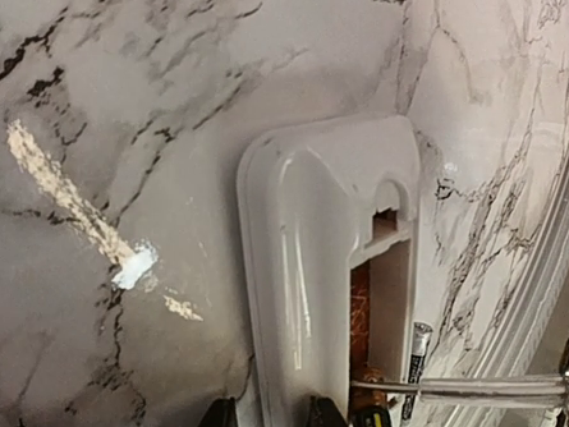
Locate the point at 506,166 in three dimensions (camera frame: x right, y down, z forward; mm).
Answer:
(109, -22, 191)

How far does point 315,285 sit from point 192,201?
2.9 cm

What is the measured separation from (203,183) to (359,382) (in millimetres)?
65

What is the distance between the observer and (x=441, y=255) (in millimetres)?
157

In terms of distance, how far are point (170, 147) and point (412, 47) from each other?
8.5 cm

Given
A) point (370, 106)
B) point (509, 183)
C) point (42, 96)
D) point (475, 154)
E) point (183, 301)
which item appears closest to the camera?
point (42, 96)

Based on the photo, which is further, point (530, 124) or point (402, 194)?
point (530, 124)

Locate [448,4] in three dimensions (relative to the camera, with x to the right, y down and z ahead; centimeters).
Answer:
(5.9, -7.3, 13.3)

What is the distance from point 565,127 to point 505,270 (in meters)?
0.144

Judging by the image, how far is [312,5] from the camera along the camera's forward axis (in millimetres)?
93

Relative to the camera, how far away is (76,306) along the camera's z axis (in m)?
0.070

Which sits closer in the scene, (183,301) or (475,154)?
(183,301)

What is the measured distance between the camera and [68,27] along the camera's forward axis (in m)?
0.060

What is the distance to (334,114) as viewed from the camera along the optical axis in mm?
104

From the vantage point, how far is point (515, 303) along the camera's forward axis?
0.246m

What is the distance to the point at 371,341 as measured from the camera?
0.111m

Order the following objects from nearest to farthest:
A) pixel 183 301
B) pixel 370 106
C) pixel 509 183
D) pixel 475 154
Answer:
pixel 183 301, pixel 370 106, pixel 475 154, pixel 509 183

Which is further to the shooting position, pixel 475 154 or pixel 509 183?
pixel 509 183

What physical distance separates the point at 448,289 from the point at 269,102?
0.387 feet

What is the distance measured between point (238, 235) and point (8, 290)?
1.89 inches

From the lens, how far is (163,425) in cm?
8.7

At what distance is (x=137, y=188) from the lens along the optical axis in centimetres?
7.5

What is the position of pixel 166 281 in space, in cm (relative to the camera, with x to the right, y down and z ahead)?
(-2.3, 1.4, 8.2)
